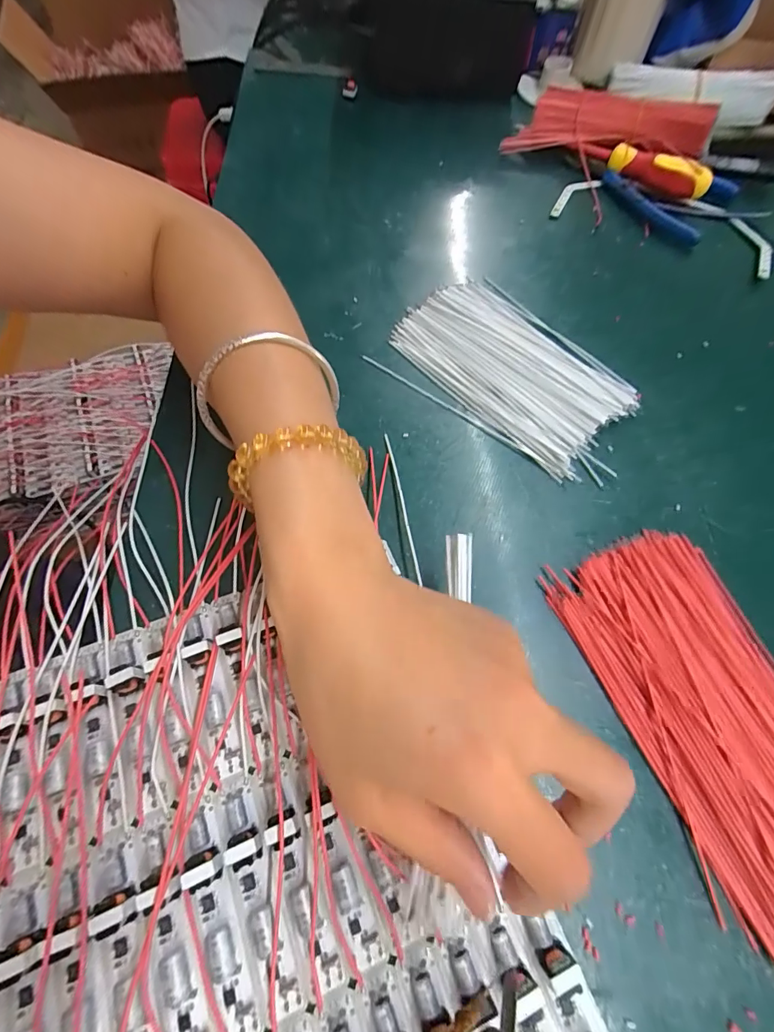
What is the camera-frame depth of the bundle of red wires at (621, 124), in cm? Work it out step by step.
Edge pixels: (505, 137), (709, 141)
Physical size parallel to the image plane ~ 15.9 cm
Size in the image = sqrt((709 - 505)**2 + (141 - 137)**2) = 204 px
Focal length ~ 440 px
Depth = focal length * physical size / size in the image = 440 * 15.9 / 204 = 34.3 cm
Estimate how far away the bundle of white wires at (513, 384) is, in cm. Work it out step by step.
Edge pixels: (398, 322), (613, 475)
Physical size parallel to the image plane ~ 16.5 cm
Size in the image = sqrt((613 - 398)**2 + (475 - 322)**2) = 264 px
Depth = focal length * physical size / size in the image = 440 * 16.5 / 264 = 27.5 cm
